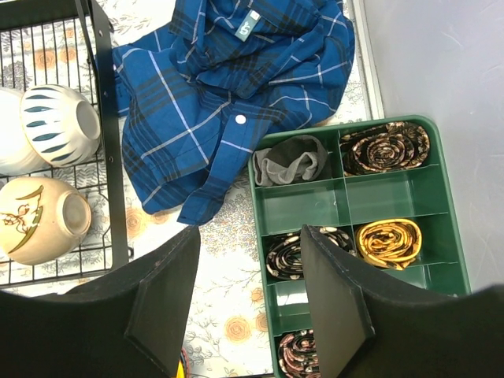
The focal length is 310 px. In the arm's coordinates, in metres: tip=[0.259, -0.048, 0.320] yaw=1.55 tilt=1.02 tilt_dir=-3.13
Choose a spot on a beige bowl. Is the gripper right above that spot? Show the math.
Beige bowl: at (44, 213)
Where the gripper would land: (262, 235)
Offset right in the image: about -0.255 m
Offset up in the image: about 0.026 m
Image right, in the arm's axes = (cos(yaw), sin(yaw)) = (cos(1.55), sin(1.55)) = (0.021, 1.000)
Image up, in the arm's axes = (-sin(yaw), cos(yaw)) = (-1.000, 0.021)
Move = offset right * image right + offset up * image up = -0.255 * (0.021, 1.000) + 0.026 * (-1.000, 0.021) = (-0.031, -0.254) m
New position = tip + move = (0.259, -0.048) + (-0.031, -0.254) = (0.228, -0.302) m
Distance to move = sqrt((-0.031)^2 + (-0.254)^2) = 0.256 m
Lined up (within 0.02 m)? 0.256 >= 0.02, so no
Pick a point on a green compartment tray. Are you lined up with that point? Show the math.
Green compartment tray: at (336, 200)
Where the gripper would land: (262, 235)
Offset right in the image: about 0.106 m
Offset up in the image: about 0.051 m
Image right, in the arm's axes = (cos(yaw), sin(yaw)) = (cos(1.55), sin(1.55)) = (0.021, 1.000)
Image up, in the arm's axes = (-sin(yaw), cos(yaw)) = (-1.000, 0.021)
Move = offset right * image right + offset up * image up = 0.106 * (0.021, 1.000) + 0.051 * (-1.000, 0.021) = (-0.049, 0.107) m
New position = tip + move = (0.259, -0.048) + (-0.049, 0.107) = (0.210, 0.059) m
Distance to move = sqrt((-0.049)^2 + 0.107^2) = 0.118 m
Lined up (within 0.02 m)? 0.118 >= 0.02, so no
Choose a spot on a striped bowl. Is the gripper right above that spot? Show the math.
Striped bowl: at (60, 121)
Where the gripper would land: (262, 235)
Offset right in the image: about -0.247 m
Offset up in the image: about 0.138 m
Image right, in the arm's axes = (cos(yaw), sin(yaw)) = (cos(1.55), sin(1.55)) = (0.021, 1.000)
Image up, in the arm's axes = (-sin(yaw), cos(yaw)) = (-1.000, 0.021)
Move = offset right * image right + offset up * image up = -0.247 * (0.021, 1.000) + 0.138 * (-1.000, 0.021) = (-0.143, -0.244) m
New position = tip + move = (0.259, -0.048) + (-0.143, -0.244) = (0.116, -0.292) m
Distance to move = sqrt((-0.143)^2 + (-0.244)^2) = 0.283 m
Lined up (within 0.02 m)? 0.283 >= 0.02, so no
